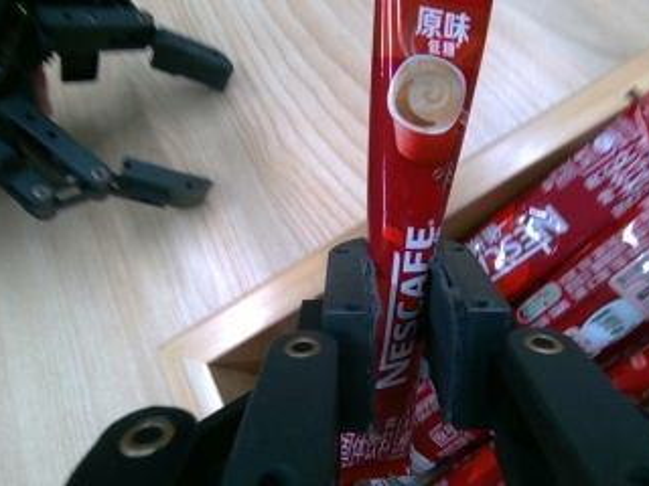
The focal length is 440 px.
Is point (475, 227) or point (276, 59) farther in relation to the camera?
point (276, 59)

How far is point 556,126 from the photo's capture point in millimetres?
117

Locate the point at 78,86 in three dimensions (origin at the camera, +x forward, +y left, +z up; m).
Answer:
(0.289, 0.155, 0.099)

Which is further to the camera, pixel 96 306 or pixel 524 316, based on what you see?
pixel 96 306

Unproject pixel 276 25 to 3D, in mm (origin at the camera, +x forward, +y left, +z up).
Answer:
(266, 28, 130)

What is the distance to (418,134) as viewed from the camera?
74 mm

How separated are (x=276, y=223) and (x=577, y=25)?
0.182 meters

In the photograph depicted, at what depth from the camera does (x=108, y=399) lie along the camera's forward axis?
20.4 centimetres

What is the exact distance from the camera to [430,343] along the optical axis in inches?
3.39

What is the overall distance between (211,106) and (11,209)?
12.8cm

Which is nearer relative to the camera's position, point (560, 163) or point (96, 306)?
point (560, 163)

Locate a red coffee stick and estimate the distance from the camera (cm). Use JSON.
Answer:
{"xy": [420, 152], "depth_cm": 7.5}

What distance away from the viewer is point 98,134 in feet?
0.880

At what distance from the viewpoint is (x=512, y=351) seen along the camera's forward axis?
65 millimetres

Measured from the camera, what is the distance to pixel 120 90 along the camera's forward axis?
278 millimetres

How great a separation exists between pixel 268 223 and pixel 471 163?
119 millimetres

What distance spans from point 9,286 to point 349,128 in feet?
0.643

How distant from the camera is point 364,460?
0.332 feet
